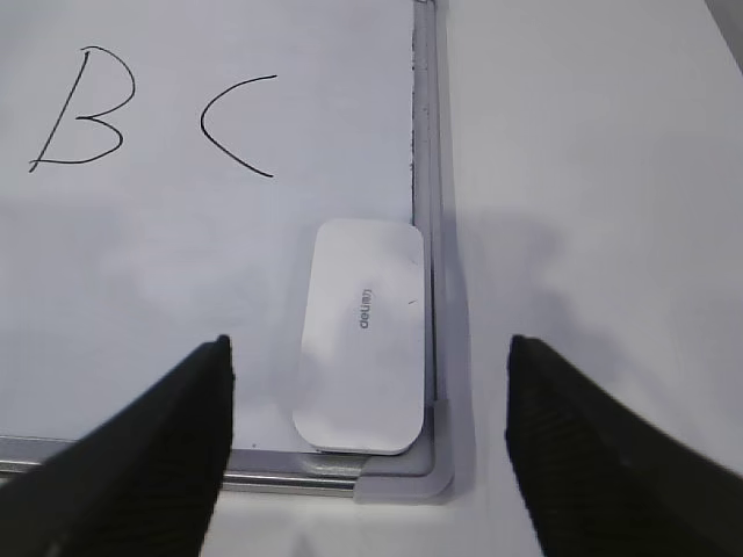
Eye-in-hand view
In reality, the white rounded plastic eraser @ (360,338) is 2.4 inches wide.
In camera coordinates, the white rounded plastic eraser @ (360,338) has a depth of 11.2 inches.
